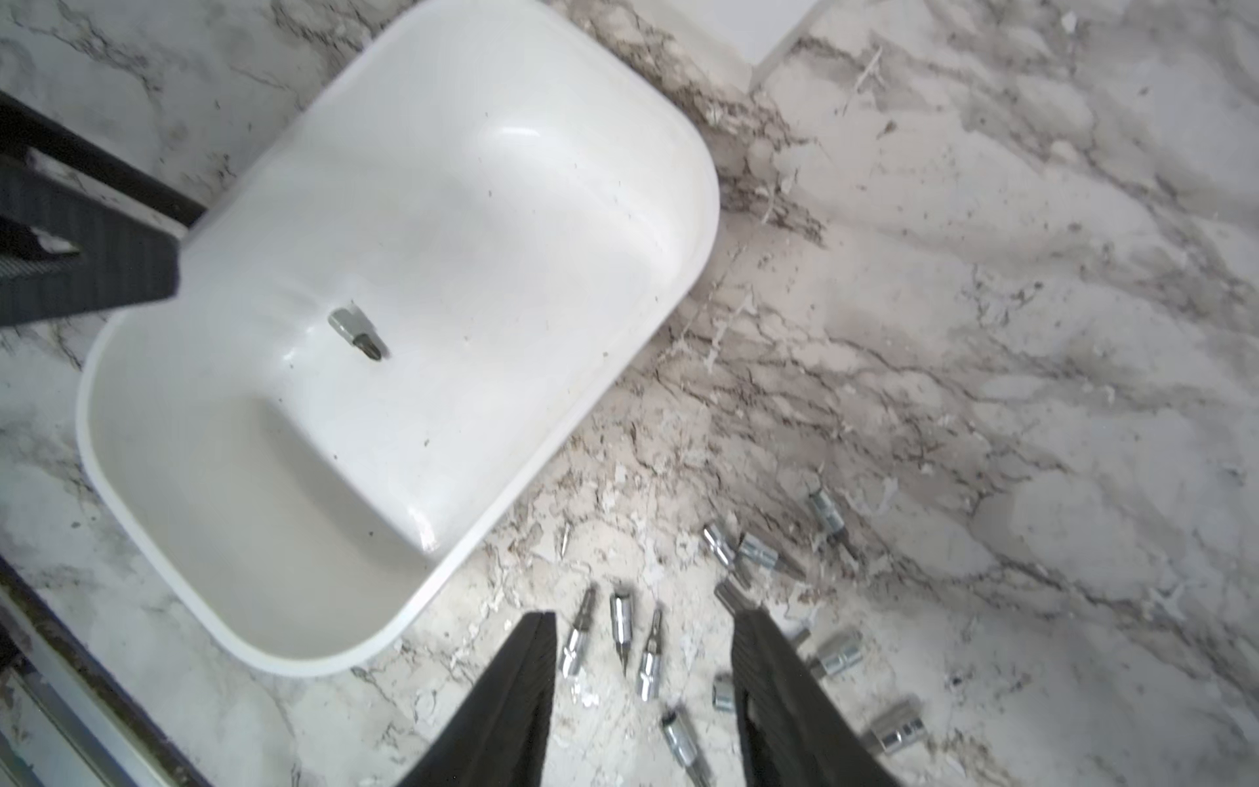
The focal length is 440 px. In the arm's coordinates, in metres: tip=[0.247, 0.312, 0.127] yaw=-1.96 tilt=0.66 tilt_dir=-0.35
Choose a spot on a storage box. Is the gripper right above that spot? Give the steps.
Storage box: at (680, 204)
Where the gripper would land: (642, 556)
Error right in the picture ~ 0.018 m
Error up in the picture ~ 0.149 m
Picture right, in the arm's axes = (cos(yaw), sin(yaw)) = (cos(-1.96), sin(-1.96)) = (-0.379, -0.925)
Picture up, in the arm's axes = (-sin(yaw), cos(yaw)) = (0.925, -0.379)
Move = error right * picture right + error up * picture up = 0.018 * (-0.379, -0.925) + 0.149 * (0.925, -0.379) = (0.131, -0.073) m
Goal = tip + move = (0.247, 0.312) + (0.131, -0.073) = (0.378, 0.239) m
Distance to move = sqrt(0.131**2 + (-0.073)**2) = 0.150 m
Lined up (within 0.02 m)? 0.150 >= 0.02, so no
